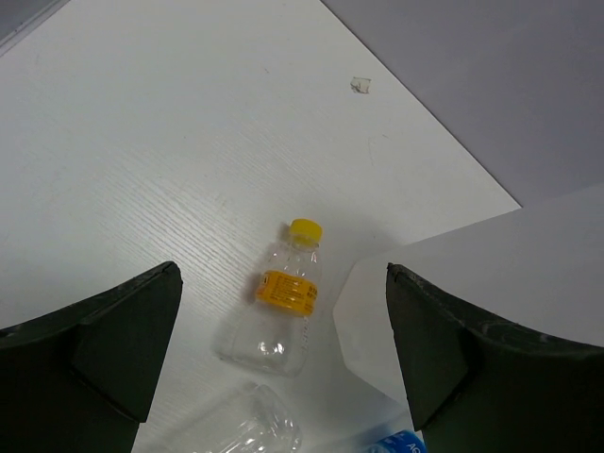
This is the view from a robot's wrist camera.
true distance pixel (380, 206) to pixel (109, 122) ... 0.300 m.
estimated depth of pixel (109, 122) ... 0.333 m.
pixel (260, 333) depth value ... 0.352 m.
